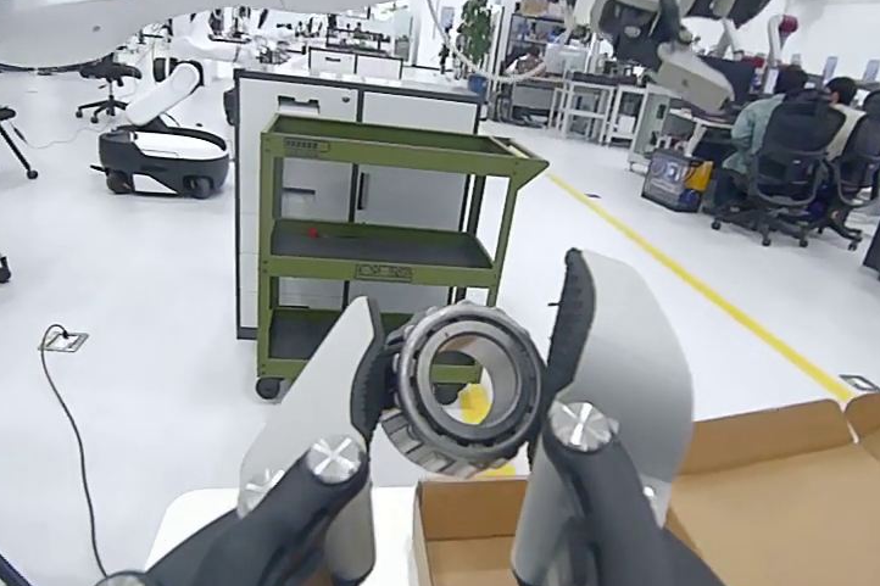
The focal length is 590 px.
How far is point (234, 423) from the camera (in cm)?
154.3
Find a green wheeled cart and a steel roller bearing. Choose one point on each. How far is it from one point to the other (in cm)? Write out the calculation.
Green wheeled cart: at (296, 246), depth: about 155.1 cm
Steel roller bearing: at (449, 447), depth: about 11.3 cm
Difference in the image plane: about 42.8 cm
Depth difference = 155.1 - 11.3 = 143.8 cm
Straight-line distance = sqrt(difference in the image plane^2 + depth difference^2) = sqrt(42.8^2 + 143.8^2) = 150.0 cm
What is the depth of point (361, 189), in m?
1.75
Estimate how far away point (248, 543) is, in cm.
7.4
